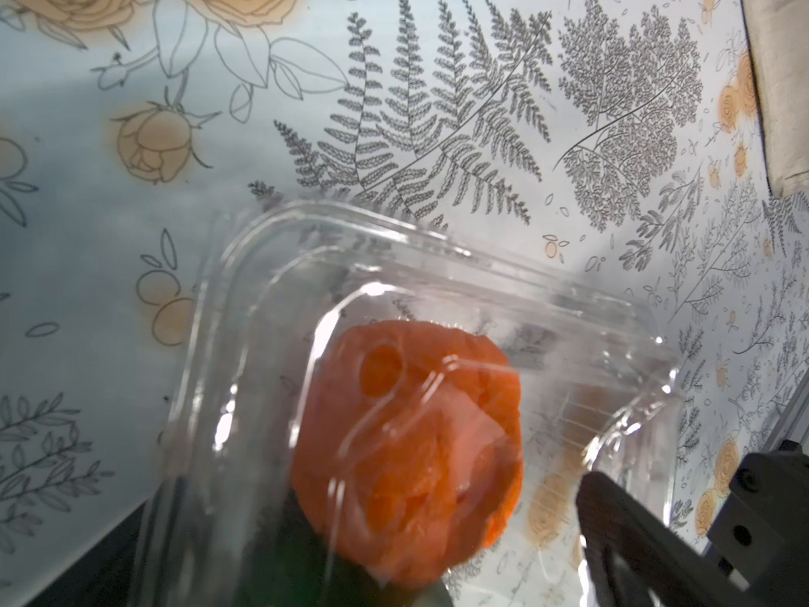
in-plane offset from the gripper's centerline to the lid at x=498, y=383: Right by 3.0 centimeters; up by 1.7 centimeters
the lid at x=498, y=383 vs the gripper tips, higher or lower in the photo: Higher
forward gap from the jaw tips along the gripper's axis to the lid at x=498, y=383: 1.6 centimeters
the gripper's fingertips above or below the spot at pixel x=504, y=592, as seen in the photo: Above
